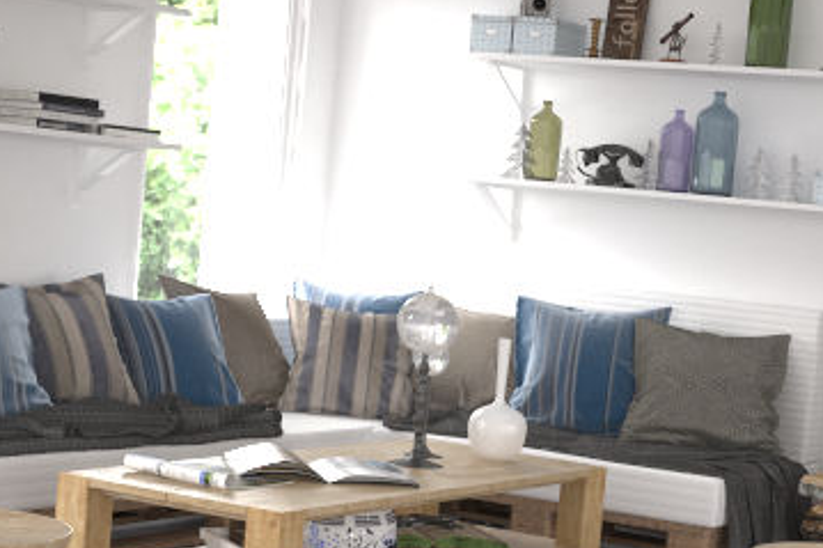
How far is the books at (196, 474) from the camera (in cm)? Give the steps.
Opposite edges: (123, 465), (289, 479)
True size ≈ 37.5 cm
Size in pixels = √((289 − 123)² + (479 − 465)²) = 167 px
Focal length ≈ 2030 px
Distance from the camera = focal length × true size / size in pixels = 2030 × 37.5 / 167 = 455.8 cm
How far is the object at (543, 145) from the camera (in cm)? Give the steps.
Opposite edges: (547, 100), (540, 181)
True size ≈ 27.2 cm
Size in pixels = √((547 − 540)² + (181 − 100)²) = 81 px
Distance from the camera = focal length × true size / size in pixels = 2030 × 27.2 / 81 = 681.7 cm
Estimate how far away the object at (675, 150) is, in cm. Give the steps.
Opposite edges: (677, 110), (673, 192)
True size ≈ 26.7 cm
Size in pixels = √((677 − 673)² + (192 − 110)²) = 82 px
Distance from the camera = focal length × true size / size in pixels = 2030 × 26.7 / 82 = 661.0 cm
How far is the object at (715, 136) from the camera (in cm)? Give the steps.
Opposite edges: (721, 90), (710, 194)
True size ≈ 33.6 cm
Size in pixels = √((721 − 710)² + (194 − 90)²) = 105 px
Distance from the camera = focal length × true size / size in pixels = 2030 × 33.6 / 105 = 649.6 cm
